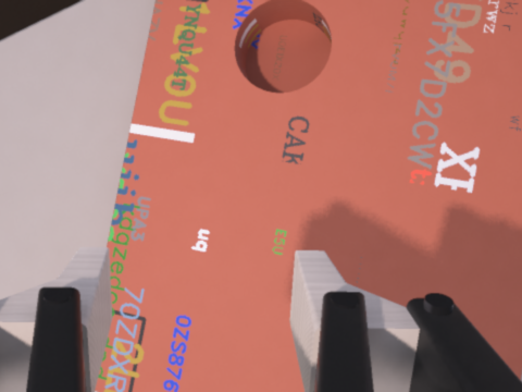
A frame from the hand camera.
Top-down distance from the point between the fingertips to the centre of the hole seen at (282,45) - 3.8 in
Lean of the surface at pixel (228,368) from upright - 90°
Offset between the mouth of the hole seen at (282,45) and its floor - 1.1 in
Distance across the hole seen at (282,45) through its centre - 1.6 in
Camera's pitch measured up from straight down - 10°
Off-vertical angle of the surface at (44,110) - 90°
